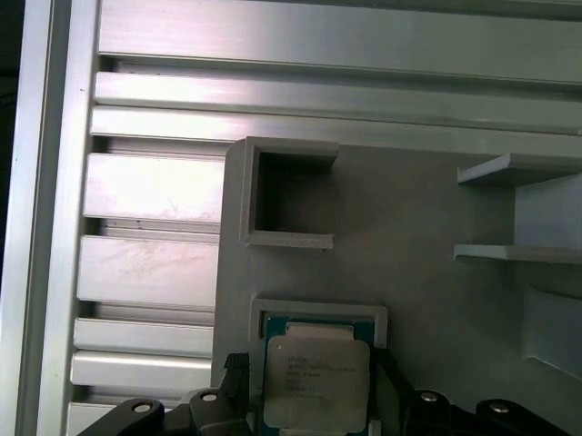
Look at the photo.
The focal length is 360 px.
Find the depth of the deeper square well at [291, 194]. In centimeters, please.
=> 16.5 centimetres
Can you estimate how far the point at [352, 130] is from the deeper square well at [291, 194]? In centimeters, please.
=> 4.4 centimetres
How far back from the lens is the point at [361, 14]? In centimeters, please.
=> 17.5 centimetres
